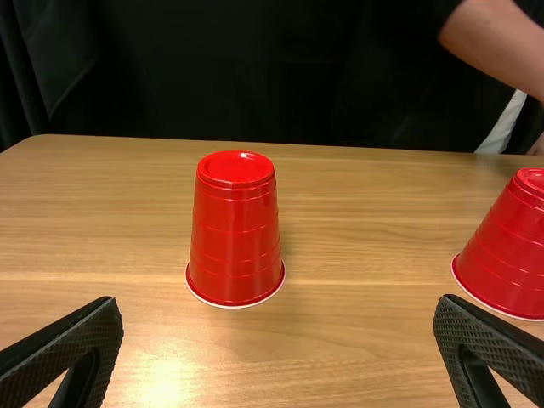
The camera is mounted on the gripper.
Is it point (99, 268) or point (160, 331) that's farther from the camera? point (99, 268)
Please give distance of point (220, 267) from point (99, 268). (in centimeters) roughly 13.2 centimeters
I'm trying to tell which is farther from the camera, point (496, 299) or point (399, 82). point (399, 82)
